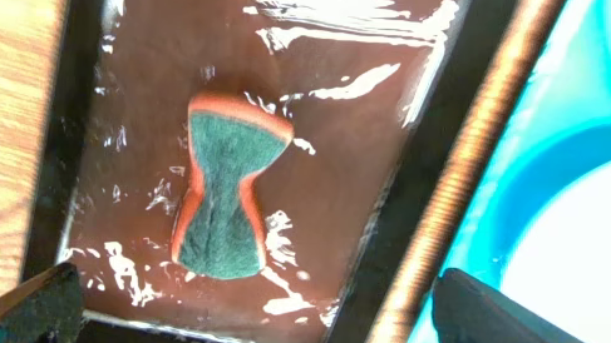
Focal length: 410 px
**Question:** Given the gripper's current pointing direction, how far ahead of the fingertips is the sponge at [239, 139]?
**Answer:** Roughly 4.1 inches

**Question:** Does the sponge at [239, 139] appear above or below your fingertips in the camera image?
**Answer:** Above

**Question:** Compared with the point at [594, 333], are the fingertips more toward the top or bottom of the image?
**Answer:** Top

